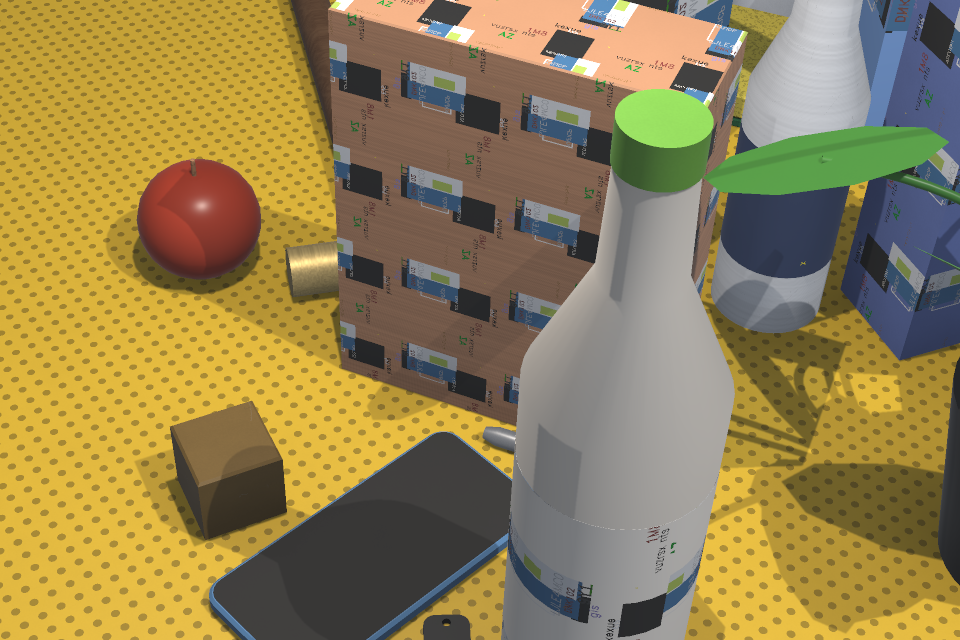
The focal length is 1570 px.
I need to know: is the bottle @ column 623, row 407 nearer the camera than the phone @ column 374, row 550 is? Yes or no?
yes
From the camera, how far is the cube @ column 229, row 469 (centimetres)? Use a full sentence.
The estimated depth of the cube @ column 229, row 469 from the camera is 71.1 cm.
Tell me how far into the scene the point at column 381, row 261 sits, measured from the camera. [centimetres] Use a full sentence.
Along the camera's viewing axis, the point at column 381, row 261 is 75.2 cm out.
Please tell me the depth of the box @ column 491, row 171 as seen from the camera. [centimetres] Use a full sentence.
The z-distance from the camera to the box @ column 491, row 171 is 68.8 cm.
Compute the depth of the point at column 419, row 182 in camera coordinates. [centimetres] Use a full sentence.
From the lens, the point at column 419, row 182 is about 70.9 cm away.
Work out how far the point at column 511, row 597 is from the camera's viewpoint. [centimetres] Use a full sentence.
Looking through the camera, the point at column 511, row 597 is about 62.4 cm away.
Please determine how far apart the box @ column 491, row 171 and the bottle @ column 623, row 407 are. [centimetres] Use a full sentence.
Measured point to point, the box @ column 491, row 171 and the bottle @ column 623, row 407 are 19.5 cm apart.
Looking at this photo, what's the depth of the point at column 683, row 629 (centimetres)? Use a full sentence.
In this image, the depth of the point at column 683, row 629 is roughly 62.9 cm.
